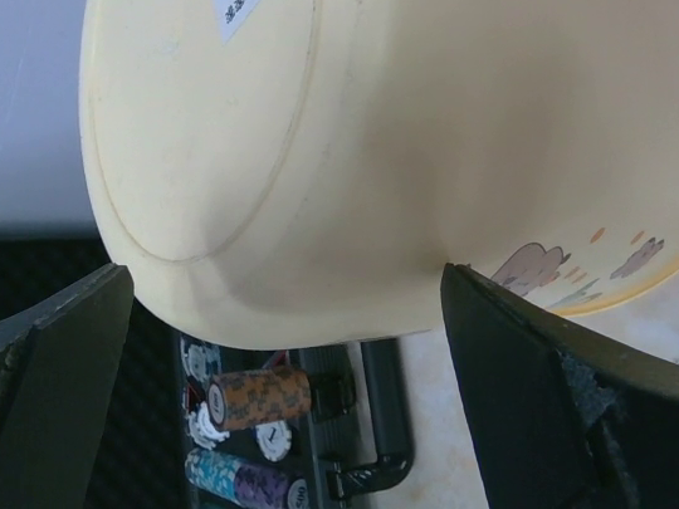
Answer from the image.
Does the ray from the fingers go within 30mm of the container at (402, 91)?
No
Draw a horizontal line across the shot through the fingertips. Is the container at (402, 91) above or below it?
Above
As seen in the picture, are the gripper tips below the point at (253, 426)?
No
